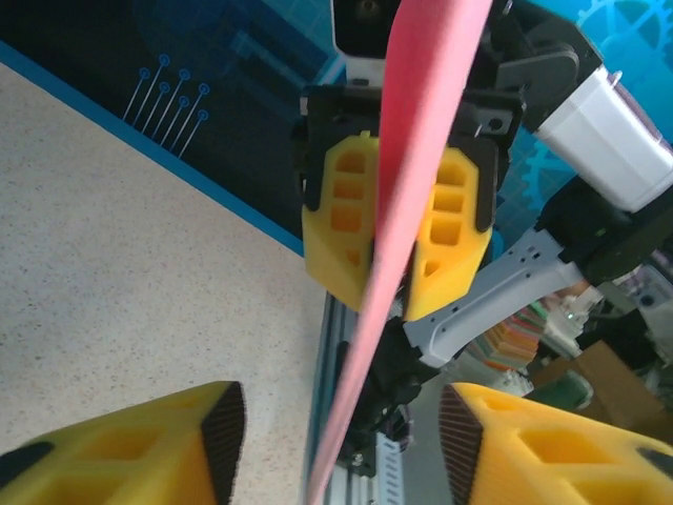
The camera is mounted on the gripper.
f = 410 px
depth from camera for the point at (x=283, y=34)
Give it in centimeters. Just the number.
63.2
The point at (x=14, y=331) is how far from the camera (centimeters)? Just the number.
36.9
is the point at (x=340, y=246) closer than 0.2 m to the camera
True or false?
True.
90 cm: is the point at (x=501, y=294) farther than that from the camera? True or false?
False.
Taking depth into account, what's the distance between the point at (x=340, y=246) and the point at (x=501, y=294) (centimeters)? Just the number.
33.7
